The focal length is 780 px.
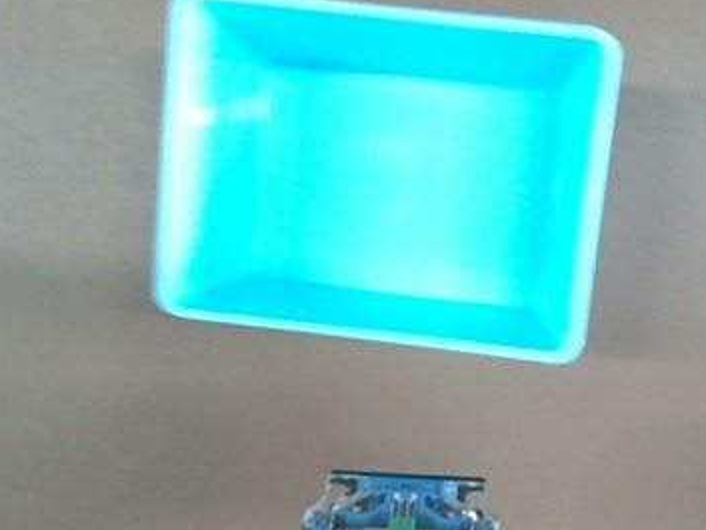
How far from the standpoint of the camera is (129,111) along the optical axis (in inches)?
13.63

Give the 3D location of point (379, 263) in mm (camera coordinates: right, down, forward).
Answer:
(12, -1, 334)

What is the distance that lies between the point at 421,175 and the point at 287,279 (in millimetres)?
72

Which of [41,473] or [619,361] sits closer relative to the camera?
[619,361]

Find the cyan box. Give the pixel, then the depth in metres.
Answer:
(589,193), 0.253 metres

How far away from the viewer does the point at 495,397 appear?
1.065 feet

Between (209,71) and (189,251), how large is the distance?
6.4 cm

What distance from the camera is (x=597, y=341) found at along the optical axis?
0.32m

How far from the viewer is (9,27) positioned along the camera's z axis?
1.159 ft

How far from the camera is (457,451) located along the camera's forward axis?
0.33m

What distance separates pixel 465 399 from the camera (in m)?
0.33

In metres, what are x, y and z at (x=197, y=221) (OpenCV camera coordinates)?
(-0.056, -0.015, 0.292)

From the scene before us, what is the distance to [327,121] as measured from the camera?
0.33 m

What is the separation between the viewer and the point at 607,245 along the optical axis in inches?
12.35

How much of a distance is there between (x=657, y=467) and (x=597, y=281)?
0.09 metres

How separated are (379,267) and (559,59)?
4.46 inches

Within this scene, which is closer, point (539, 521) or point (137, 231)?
point (539, 521)

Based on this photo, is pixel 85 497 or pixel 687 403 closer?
pixel 687 403
